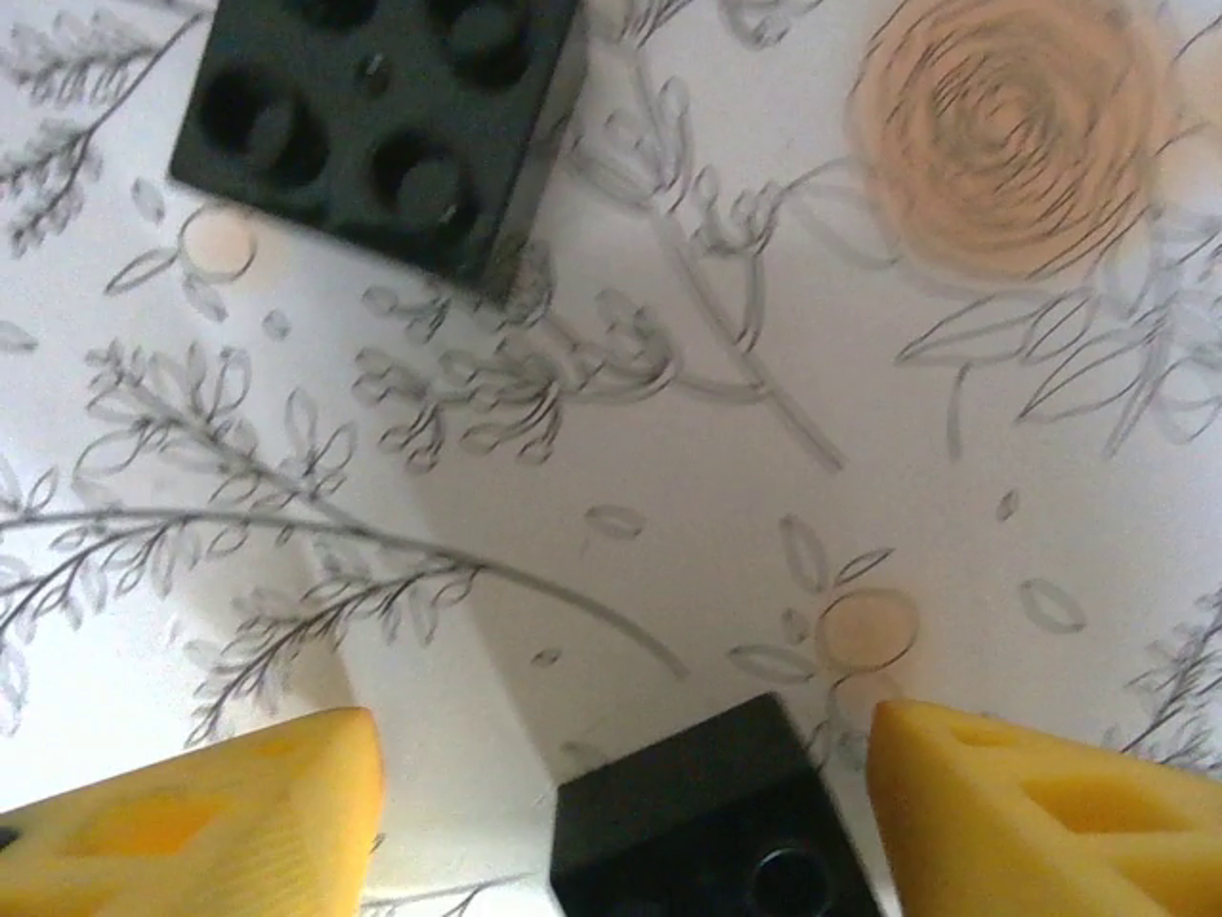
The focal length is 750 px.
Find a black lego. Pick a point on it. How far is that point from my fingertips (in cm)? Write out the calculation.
Where the fingertips would meet: at (625, 742), depth ≈ 9.3 cm
Black lego: at (697, 822), depth ≈ 7.9 cm
Forward = object depth - fingertip depth = 7.9 - 9.3 = -1.4 cm
Right of the fingertips ≈ 0.8 cm
Down from the fingertips ≈ 0.3 cm
Distance = √(forward² + right² + down²) = √((-1.4)² + 0.8² + 0.3²) = 1.6 cm
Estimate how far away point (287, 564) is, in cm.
9.3
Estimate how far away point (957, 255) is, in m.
0.091
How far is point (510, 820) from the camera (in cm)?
9.7
